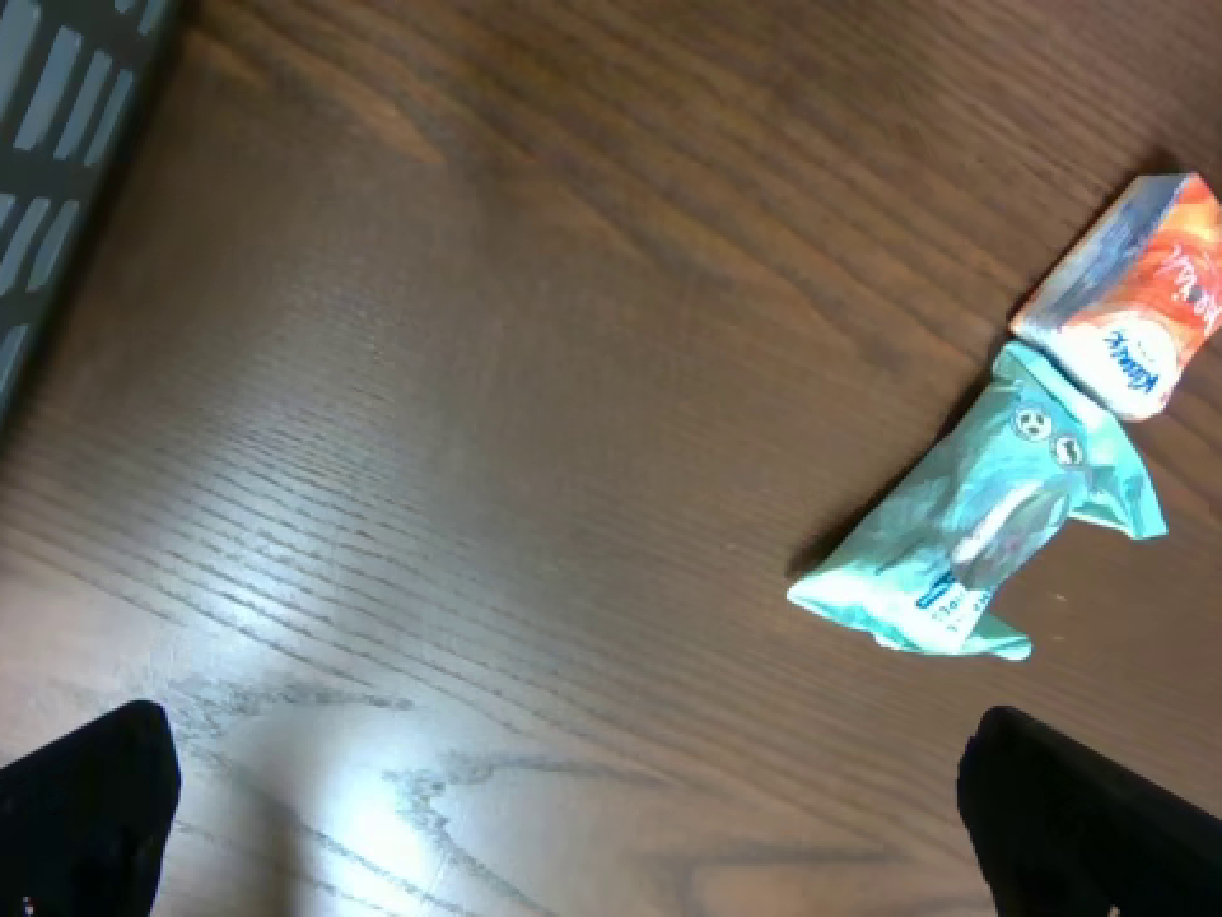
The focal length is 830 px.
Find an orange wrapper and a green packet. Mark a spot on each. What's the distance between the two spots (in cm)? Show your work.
Orange wrapper: at (1164, 266), depth ~ 27.8 cm
Green packet: at (1034, 462), depth ~ 28.3 cm
Gap across the image ~ 7.9 cm
Depth gap = 28.3 - 27.8 = 0.5 cm
Distance = sqrt(gap across the image**2 + depth gap**2) = sqrt(7.9**2 + 0.5**2) = 7.9 cm
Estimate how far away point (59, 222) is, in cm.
24.3
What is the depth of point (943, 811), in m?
0.351
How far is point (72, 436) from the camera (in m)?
0.275
